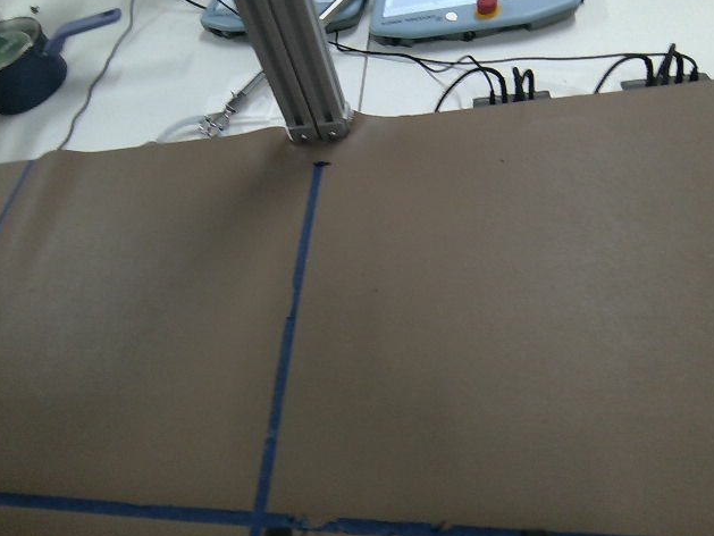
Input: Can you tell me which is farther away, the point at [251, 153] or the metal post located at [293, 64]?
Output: the point at [251, 153]
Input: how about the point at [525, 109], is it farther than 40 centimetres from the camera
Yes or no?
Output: yes
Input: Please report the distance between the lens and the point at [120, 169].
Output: 62.6 centimetres
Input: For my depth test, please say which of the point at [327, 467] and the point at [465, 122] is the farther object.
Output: the point at [465, 122]
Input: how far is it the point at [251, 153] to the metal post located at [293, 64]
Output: 12.9 centimetres
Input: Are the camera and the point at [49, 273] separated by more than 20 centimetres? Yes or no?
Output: yes
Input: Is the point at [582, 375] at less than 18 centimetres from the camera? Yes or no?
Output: no
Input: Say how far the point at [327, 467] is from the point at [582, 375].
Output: 19.8 centimetres
